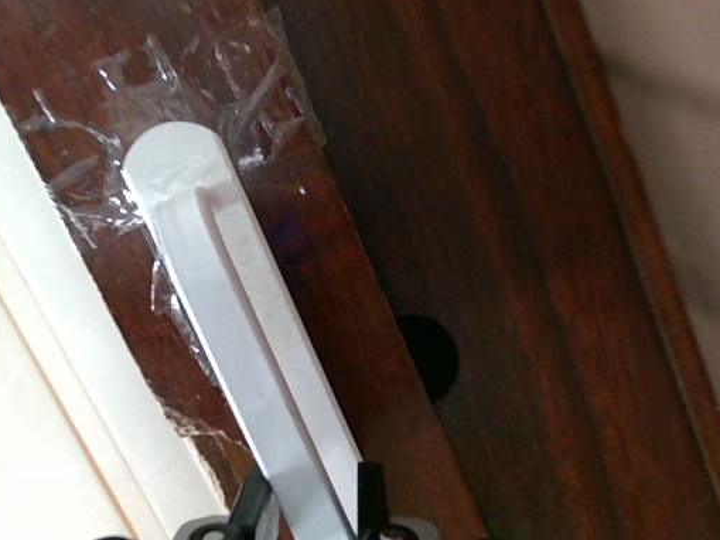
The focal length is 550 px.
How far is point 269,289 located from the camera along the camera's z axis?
14.4 centimetres

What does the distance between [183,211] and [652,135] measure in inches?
7.34

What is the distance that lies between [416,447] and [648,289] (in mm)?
135

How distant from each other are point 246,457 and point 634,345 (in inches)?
7.08

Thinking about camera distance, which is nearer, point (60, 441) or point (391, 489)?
point (391, 489)

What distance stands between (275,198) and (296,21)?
82 millimetres

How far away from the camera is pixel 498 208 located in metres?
0.233

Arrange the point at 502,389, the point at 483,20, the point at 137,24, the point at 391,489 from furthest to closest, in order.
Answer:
1. the point at 502,389
2. the point at 483,20
3. the point at 391,489
4. the point at 137,24

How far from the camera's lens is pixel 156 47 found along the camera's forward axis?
162 millimetres

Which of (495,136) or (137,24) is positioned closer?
(137,24)

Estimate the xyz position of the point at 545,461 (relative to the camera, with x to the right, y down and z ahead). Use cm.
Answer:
(8.7, 9.0, 25.5)

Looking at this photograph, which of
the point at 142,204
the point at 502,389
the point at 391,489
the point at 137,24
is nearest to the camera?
the point at 142,204

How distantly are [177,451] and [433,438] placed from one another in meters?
0.111

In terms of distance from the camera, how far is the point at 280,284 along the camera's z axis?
0.145 meters

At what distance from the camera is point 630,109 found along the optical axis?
226 mm

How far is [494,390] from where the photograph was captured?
0.807 feet

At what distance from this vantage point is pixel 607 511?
0.262 m

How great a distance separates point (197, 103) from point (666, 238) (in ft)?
0.656

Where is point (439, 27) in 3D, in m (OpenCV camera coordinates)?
(0.031, -0.095, 0.218)

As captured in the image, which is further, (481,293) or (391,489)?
(481,293)

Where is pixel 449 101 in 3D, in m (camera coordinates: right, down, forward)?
(0.036, -0.068, 0.223)

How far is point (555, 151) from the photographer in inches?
9.17

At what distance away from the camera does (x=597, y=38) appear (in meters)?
0.226
